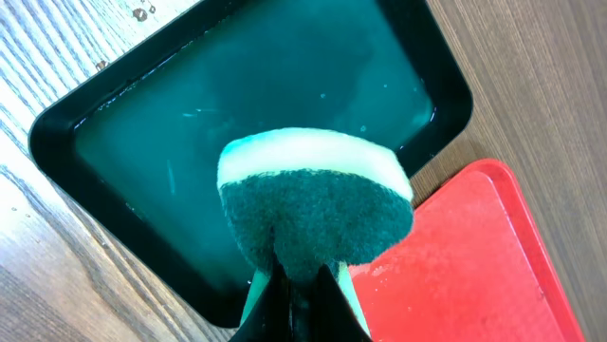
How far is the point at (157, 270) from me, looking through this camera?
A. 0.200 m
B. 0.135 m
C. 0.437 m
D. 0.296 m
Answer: A
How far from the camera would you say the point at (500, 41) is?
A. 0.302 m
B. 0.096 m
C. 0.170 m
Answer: A
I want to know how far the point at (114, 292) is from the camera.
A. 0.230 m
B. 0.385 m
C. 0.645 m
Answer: A
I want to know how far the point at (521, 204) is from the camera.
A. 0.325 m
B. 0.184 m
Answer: A
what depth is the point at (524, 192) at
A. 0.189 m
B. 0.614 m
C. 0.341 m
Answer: C
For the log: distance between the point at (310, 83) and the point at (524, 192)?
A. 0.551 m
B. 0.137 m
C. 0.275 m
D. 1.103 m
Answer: C
